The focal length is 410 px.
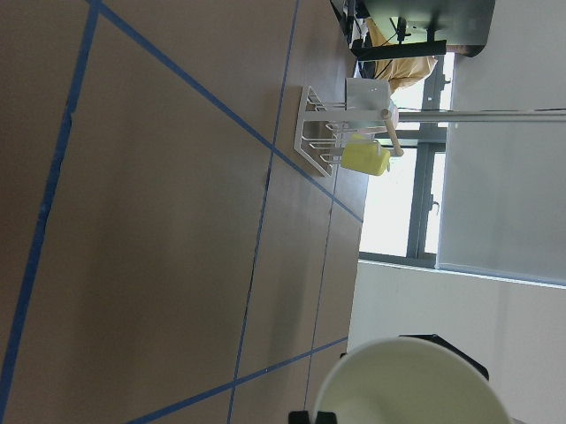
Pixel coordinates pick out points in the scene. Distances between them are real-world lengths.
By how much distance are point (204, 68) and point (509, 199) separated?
91.48 inches

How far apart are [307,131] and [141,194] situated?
49.1 centimetres

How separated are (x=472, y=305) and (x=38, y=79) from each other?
2484 millimetres

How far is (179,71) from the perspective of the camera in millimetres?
471

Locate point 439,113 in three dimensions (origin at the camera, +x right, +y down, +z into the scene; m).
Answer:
(0.533, -0.345, 1.402)

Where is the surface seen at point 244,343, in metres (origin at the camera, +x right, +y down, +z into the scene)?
(-0.065, 0.214, 0.684)

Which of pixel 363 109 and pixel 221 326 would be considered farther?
pixel 363 109

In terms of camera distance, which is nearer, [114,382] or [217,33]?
[114,382]

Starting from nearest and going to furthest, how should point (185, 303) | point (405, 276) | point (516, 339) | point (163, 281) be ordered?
point (163, 281) → point (185, 303) → point (516, 339) → point (405, 276)

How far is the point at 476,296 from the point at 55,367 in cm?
241.2

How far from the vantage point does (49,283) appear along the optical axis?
34.4 cm

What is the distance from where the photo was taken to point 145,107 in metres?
0.426

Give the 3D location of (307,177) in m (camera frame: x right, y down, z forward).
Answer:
(0.052, -0.079, 0.889)

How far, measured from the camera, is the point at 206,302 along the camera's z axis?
1.863 feet

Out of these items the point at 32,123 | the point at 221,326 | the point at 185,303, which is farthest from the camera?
the point at 221,326

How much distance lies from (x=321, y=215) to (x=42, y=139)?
739mm

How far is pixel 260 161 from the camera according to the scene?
0.679 meters

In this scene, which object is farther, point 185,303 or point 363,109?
point 363,109

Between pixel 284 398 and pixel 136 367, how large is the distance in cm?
50.9

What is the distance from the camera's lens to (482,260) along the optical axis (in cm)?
237.5

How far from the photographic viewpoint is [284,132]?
29.70 inches

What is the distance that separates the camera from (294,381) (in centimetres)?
92.6

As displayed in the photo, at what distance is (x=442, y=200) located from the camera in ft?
8.285
